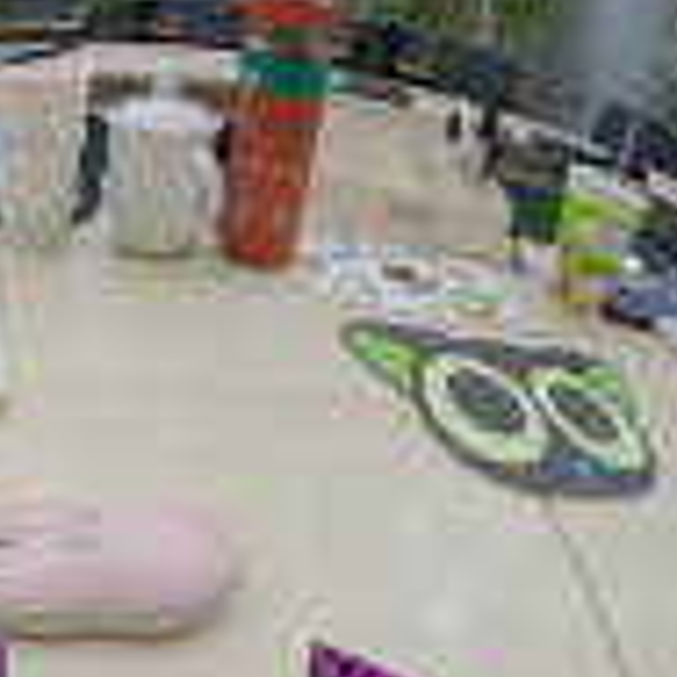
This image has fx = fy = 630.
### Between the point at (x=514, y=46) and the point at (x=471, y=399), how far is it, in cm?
589.0 cm.

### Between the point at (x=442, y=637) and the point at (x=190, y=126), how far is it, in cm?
35.9 cm.

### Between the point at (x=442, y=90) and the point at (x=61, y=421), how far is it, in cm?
332.6 cm.

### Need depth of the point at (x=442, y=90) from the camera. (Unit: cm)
321.4 cm.

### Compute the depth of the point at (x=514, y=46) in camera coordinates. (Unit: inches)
208.9 in.

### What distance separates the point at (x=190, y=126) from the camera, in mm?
422 mm.

